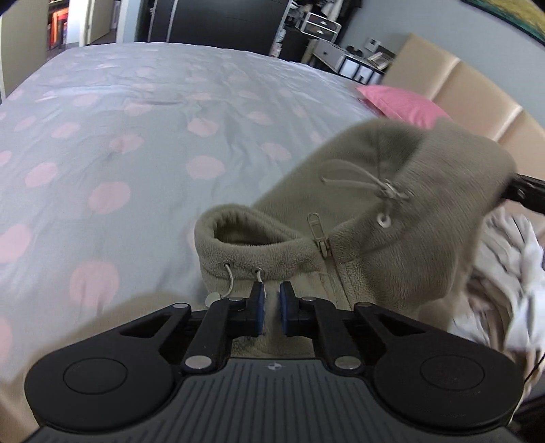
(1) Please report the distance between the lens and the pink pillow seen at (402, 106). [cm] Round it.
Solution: 91 cm.
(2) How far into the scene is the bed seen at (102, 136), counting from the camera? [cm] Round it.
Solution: 41 cm.
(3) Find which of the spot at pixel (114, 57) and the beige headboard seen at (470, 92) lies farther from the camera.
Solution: The beige headboard seen at (470, 92).
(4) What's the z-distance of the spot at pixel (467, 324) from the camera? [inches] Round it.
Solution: 16 in.
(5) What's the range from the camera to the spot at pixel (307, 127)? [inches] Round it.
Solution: 27 in.
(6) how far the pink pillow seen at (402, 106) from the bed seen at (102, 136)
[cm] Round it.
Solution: 109 cm.
